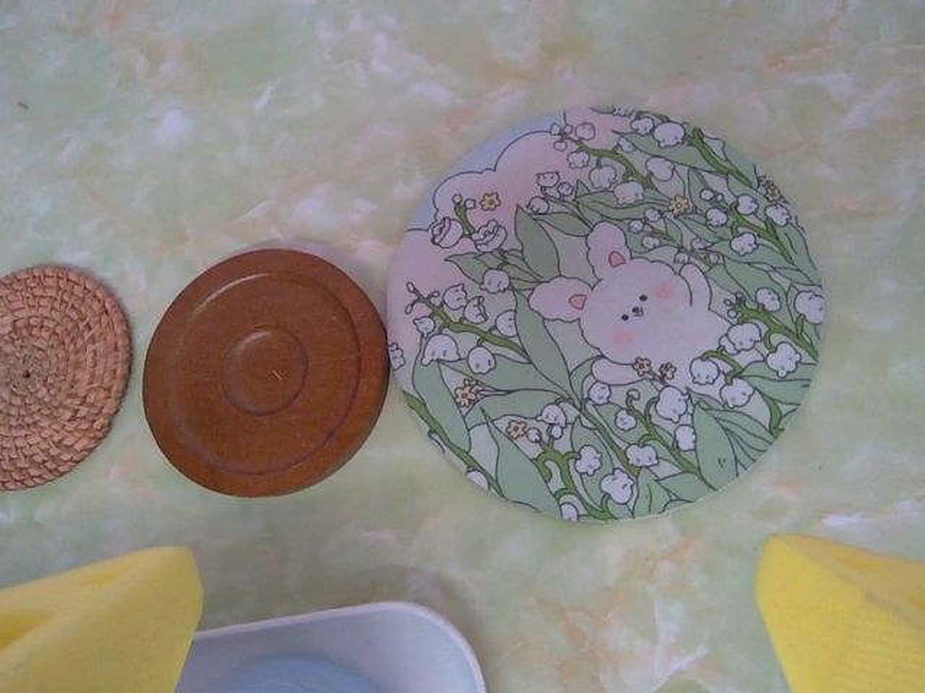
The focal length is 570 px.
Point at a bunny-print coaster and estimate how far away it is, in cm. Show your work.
Position in the image: (609, 306)
Endpoints: (455, 463), (754, 165)
Apparent size = sqrt((754 - 455)**2 + (463 - 165)**2) = 422 px
Physical size ~ 18.0 cm
Distance from the camera = focal length * physical size / apparent size = 570 * 18.0 / 422 = 24.3 cm
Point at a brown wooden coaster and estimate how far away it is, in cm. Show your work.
Position in the image: (268, 361)
Endpoints: (265, 250), (265, 494)
Apparent size = 494 - 250 = 244 px
Physical size ~ 10.7 cm
Distance from the camera = focal length * physical size / apparent size = 570 * 10.7 / 244 = 25.0 cm
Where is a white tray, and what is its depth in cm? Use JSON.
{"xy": [402, 646], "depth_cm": 21.1}
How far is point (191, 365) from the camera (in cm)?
24.8
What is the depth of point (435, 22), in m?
0.28
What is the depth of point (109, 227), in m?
0.28
